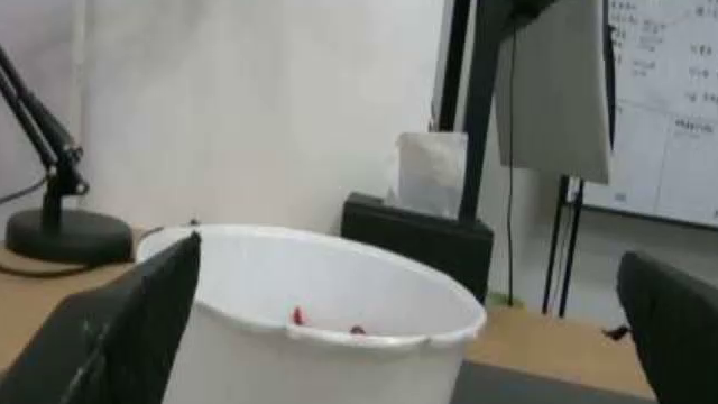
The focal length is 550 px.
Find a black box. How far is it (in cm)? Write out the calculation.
Pixel: (457, 248)
Opposite edges: (348, 199), (489, 265)
Span in the image = sqrt((489 - 348)^2 + (265 - 199)^2) = 156 px
Actual span: about 19.8 cm
Distance from the camera = focal length * actual span / span in the image = 550 * 19.8 / 156 = 69.8 cm
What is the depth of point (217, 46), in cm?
82.4
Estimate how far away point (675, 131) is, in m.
2.727
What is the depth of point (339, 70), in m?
0.818
